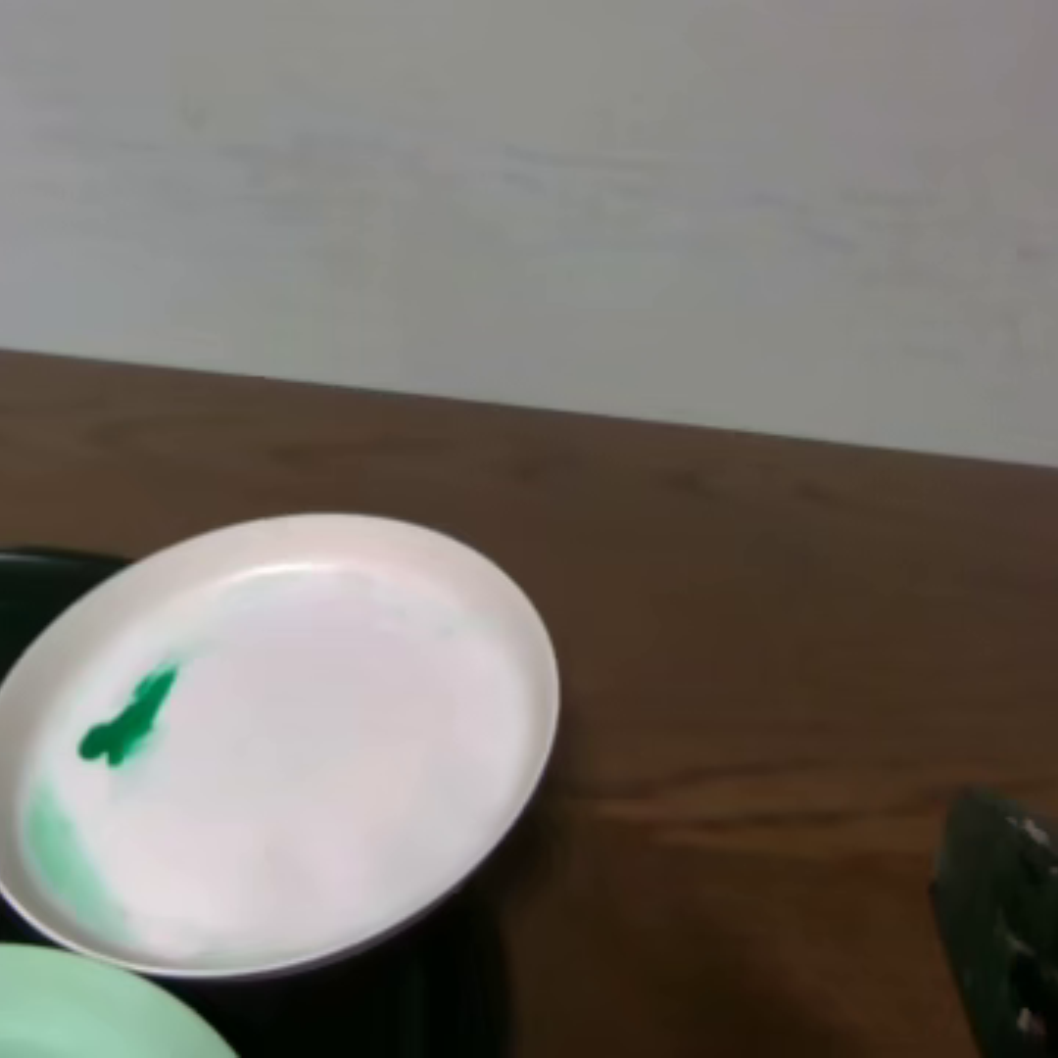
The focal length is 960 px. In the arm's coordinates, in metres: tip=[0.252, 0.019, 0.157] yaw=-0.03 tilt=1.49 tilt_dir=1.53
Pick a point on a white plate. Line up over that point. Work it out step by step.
White plate: at (324, 645)
Going straight down, the gripper lands: below the picture
Error right in the picture: about -0.036 m
Error up in the picture: about 0.215 m
Picture right, in the arm's axes = (cos(yaw), sin(yaw)) = (cos(-0.03), sin(-0.03)) = (1.000, -0.030)
Picture up, in the arm's axes = (-sin(yaw), cos(yaw)) = (0.030, 1.000)
Move = error right * picture right + error up * picture up = -0.036 * (1.000, -0.030) + 0.215 * (0.030, 1.000) = (-0.030, 0.216) m
New position = tip + move = (0.252, 0.019) + (-0.030, 0.216) = (0.222, 0.235) m
Length of the move = sqrt((-0.030)^2 + 0.216^2) = 0.218 m
Already lined up (within 0.02 m)? 0.218 >= 0.02, so no
